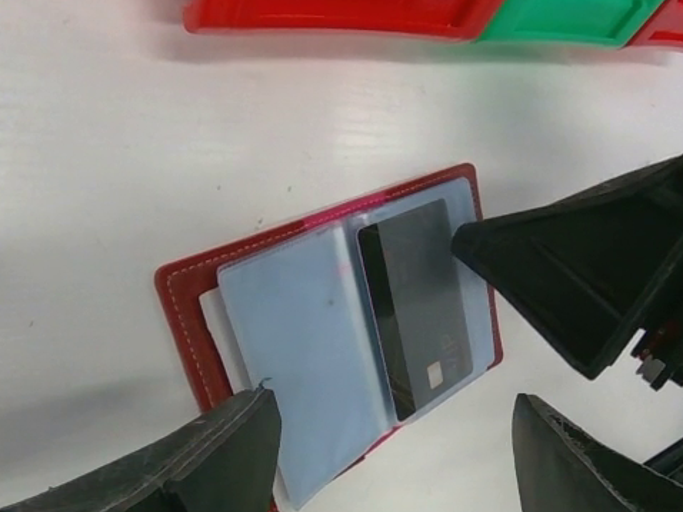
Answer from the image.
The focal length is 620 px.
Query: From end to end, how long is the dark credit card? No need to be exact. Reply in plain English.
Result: Probably 0.08 m.
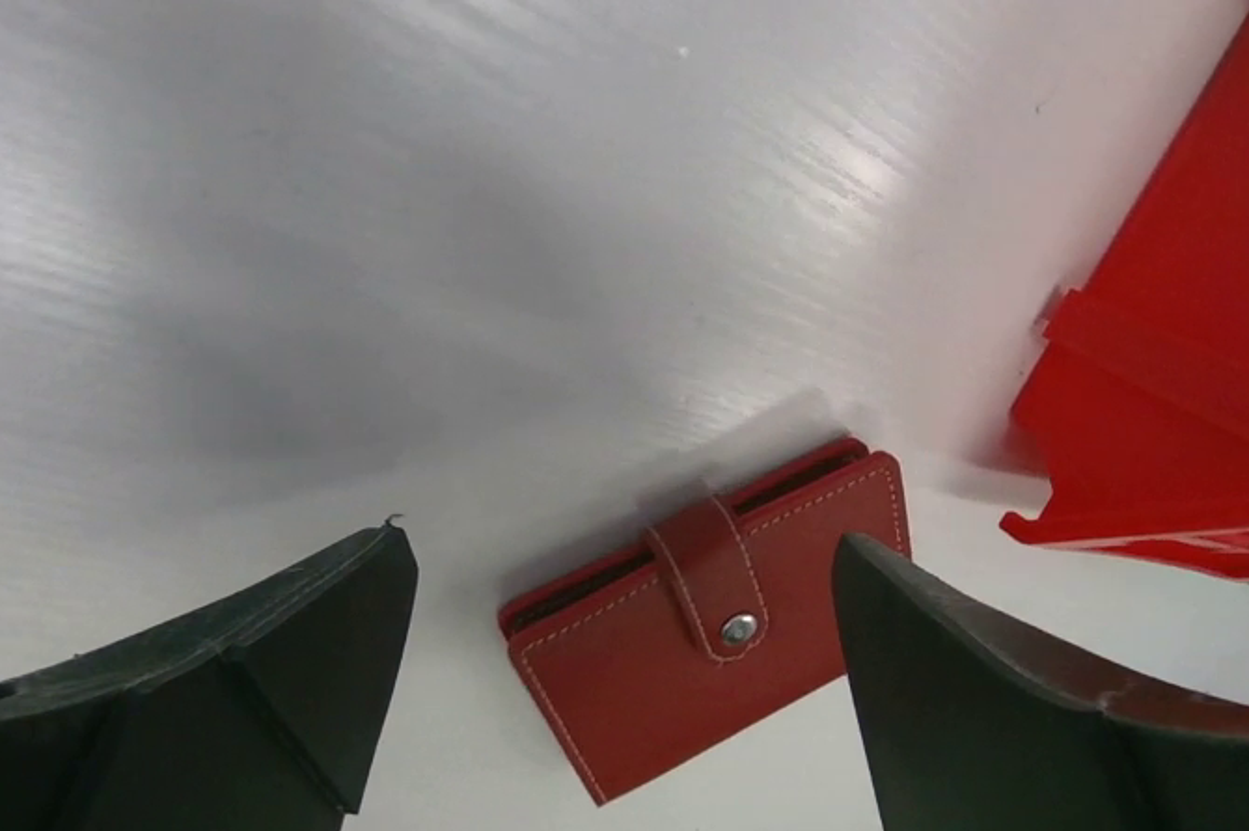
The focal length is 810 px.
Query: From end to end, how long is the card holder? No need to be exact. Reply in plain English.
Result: Probably 0.10 m.
